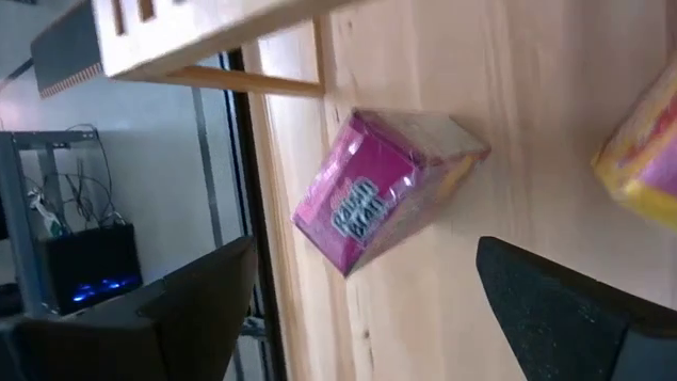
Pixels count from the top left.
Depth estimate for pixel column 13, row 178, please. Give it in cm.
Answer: approx. 209.1 centimeters
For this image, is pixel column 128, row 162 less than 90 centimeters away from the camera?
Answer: no
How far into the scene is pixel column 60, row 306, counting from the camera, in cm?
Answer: approx. 197.1 centimeters
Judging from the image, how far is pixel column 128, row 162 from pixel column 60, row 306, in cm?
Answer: approx. 92.2 centimeters
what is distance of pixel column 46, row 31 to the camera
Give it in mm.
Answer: approx. 2637 millimeters
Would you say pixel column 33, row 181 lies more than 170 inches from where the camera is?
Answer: no
